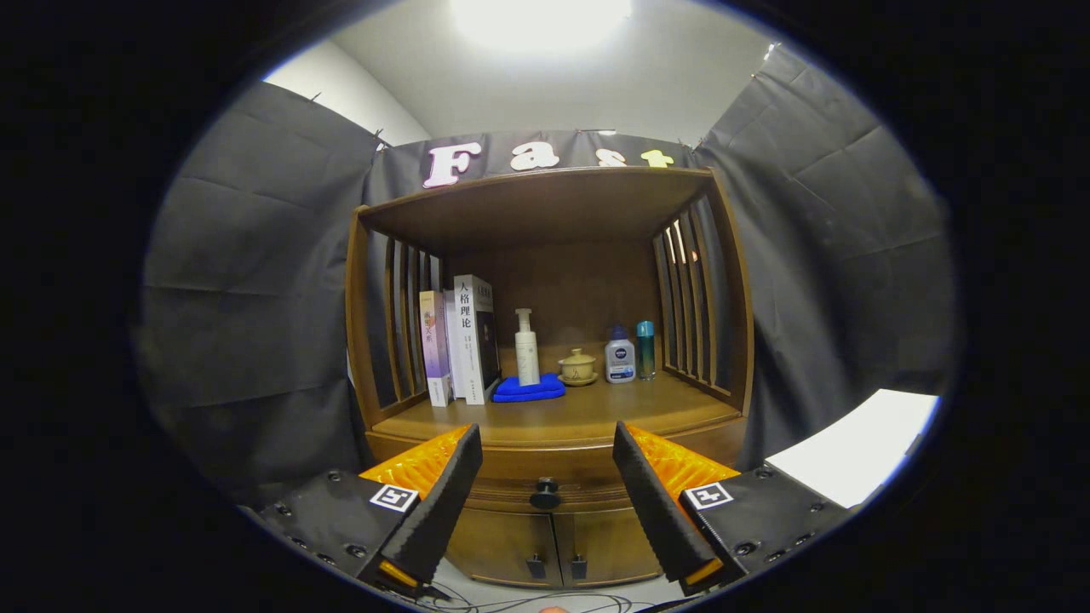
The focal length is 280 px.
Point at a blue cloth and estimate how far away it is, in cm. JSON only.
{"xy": [513, 392], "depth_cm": 48.7}
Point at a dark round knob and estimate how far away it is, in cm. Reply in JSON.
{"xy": [542, 499], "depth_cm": 27.0}
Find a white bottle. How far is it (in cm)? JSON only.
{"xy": [524, 337], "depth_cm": 55.4}
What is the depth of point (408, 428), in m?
0.342
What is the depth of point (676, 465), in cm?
9.3
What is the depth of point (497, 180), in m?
0.327
